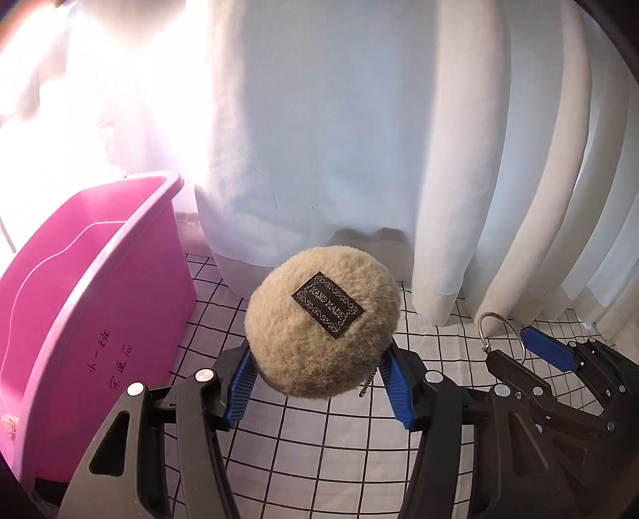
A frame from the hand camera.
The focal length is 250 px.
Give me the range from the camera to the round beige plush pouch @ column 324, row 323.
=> About 88 millimeters.
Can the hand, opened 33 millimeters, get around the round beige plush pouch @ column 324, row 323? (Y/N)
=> N.
